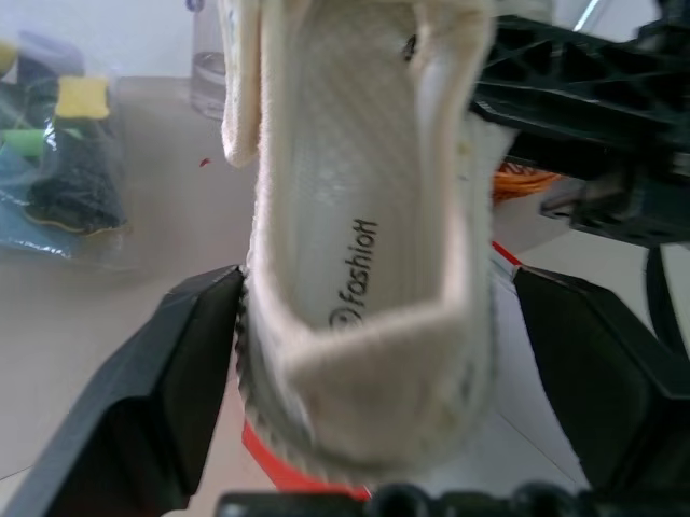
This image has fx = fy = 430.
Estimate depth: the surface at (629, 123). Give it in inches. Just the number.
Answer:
4
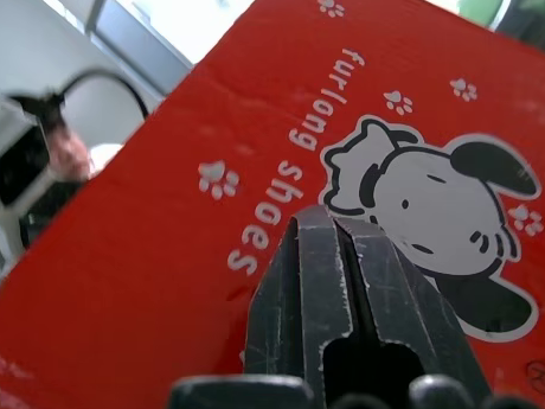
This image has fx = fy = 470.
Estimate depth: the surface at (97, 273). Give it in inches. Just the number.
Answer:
4
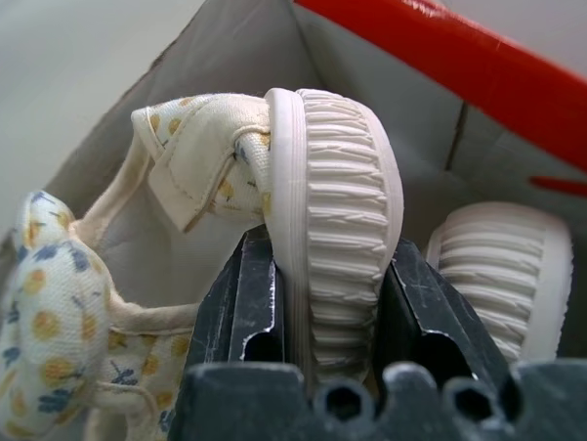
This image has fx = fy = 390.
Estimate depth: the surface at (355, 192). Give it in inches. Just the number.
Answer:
3
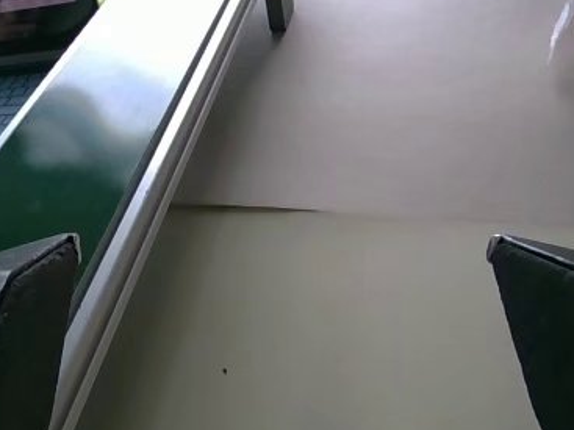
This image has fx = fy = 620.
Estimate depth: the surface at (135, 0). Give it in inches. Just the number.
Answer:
14
